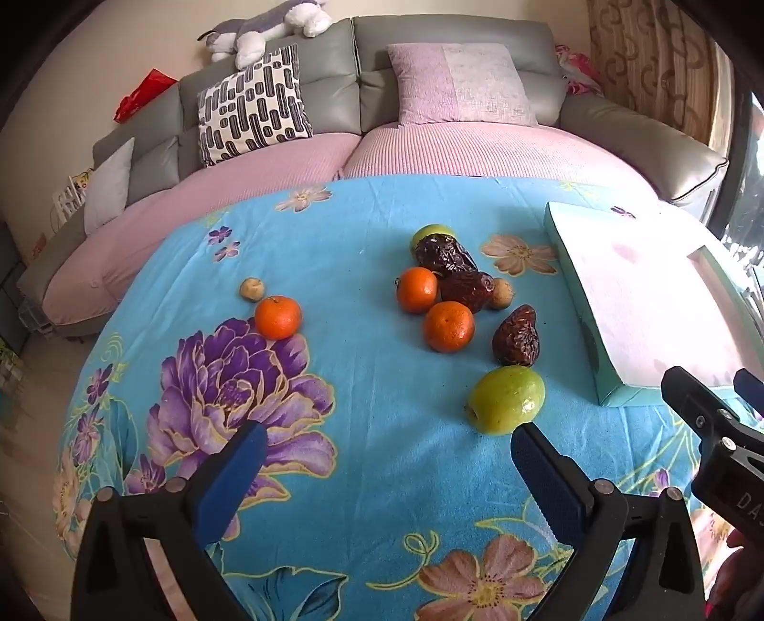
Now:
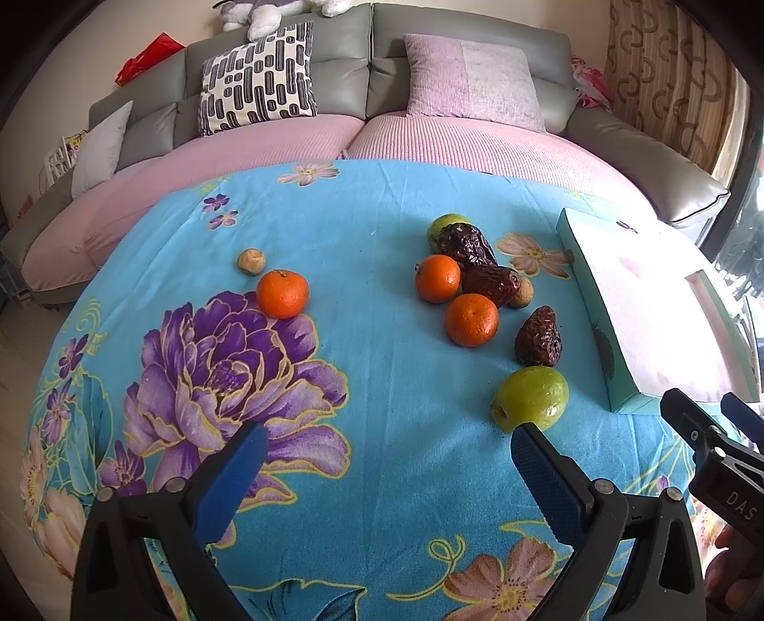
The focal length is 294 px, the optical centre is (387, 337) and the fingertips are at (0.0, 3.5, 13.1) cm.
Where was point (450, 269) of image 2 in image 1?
[426, 279]
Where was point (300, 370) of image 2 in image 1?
[294, 384]
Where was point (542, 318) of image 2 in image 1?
[517, 318]
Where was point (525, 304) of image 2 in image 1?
[506, 305]
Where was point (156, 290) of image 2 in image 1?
[171, 321]
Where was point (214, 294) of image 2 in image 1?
[221, 321]
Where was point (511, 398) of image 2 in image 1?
[480, 399]
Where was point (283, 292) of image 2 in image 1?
[276, 317]
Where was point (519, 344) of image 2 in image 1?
[495, 346]
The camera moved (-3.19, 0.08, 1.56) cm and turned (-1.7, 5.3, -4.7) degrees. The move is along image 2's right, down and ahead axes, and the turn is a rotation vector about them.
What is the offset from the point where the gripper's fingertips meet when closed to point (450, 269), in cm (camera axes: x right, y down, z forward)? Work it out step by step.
Match in image 1: (426, 279)
Lens distortion: small
Without the rotation = (426, 279) rotated by (1.7, -5.3, 4.7) degrees = (404, 273)
Disparity in x = 404 - 450 = -46 px
Pixels from centre = 404 - 387 = 17 px
Depth = (focal length * move right - pixels from centre * move ahead) / disparity = (294 * (-3.19) - 17 * 1.56) / (-46) = (-937.86 - 26.52) / (-46) = -964.38 / (-46) = 21.0 cm
Right of the camera ≈ 4.7 cm
Down from the camera ≈ -5.0 cm
From the fingertips = (right, down, depth) - fingertips = (4.7, -5.0, 21.0) - (0.0, 3.5, 13.1) = (4.7, -8.5, 7.9) cm
Between the fingers? no
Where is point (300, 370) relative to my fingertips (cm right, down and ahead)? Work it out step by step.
Match in image 1: (294, 384)
Lens distortion: small
Without the rotation = (294, 384) rotated by (1.7, -5.3, 4.7) degrees = (260, 367)
Disparity in x = 260 - 300 = -40 px
Pixels from centre = 260 - 387 = -127 px
Depth = (focal length * move right - pixels from centre * move ahead) / disparity = (294 * (-3.19) - (-127) * 1.56) / (-40) = (-937.86 - (-198.12)) / (-40) = -739.74 / (-40) = 18.5 cm
Right of the camera ≈ -5.7 cm
Down from the camera ≈ 2.2 cm
From the fingertips = (right, down, depth) - fingertips = (-5.7, 2.2, 18.5) - (0.0, 3.5, 13.1) = (-5.7, -1.3, 5.4) cm
Between the fingers? no
